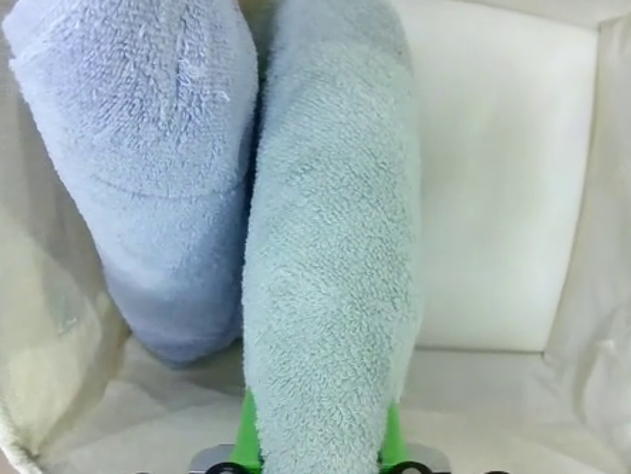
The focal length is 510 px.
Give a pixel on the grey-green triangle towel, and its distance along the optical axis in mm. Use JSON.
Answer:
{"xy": [330, 353], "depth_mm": 115}

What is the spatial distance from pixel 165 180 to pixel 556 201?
0.216 meters

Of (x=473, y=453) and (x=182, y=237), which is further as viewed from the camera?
(x=473, y=453)

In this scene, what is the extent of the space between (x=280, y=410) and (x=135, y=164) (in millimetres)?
77

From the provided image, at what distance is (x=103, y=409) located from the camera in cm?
22.1

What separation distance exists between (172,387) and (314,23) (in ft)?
0.594

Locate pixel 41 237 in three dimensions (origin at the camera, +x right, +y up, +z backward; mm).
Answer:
(-113, 2, -194)

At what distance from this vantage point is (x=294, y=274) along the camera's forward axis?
0.126 meters

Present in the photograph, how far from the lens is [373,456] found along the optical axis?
0.343 feet

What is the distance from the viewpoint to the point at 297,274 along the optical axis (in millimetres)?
126

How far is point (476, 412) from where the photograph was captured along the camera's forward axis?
24.3 cm

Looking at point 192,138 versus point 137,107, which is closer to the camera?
point 137,107

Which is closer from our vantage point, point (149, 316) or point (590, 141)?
point (149, 316)

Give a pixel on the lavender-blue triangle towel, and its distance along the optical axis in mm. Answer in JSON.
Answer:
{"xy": [154, 138], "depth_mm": 131}

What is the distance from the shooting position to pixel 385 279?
13.0 centimetres

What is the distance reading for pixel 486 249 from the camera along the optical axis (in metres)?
0.278

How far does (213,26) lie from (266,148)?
0.132 ft

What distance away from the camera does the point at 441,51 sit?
252 mm

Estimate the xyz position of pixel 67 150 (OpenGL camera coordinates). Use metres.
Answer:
(-0.067, 0.025, -0.129)
